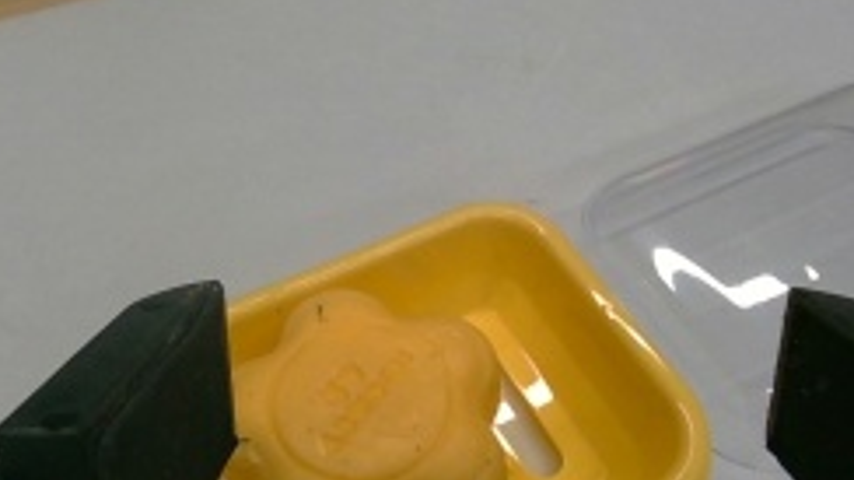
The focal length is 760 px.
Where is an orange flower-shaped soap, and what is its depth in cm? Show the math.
Pixel: (376, 429)
Edges: (254, 466), (503, 374)
Span in pixels = √((503 - 254)² + (466 - 374)²) = 265 px
True span ≈ 5.6 cm
Distance = focal length · true span / span in pixels = 760 · 5.6 / 265 = 16.1 cm
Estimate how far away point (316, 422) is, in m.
0.15
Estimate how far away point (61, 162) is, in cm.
25.9
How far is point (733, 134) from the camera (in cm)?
26.8
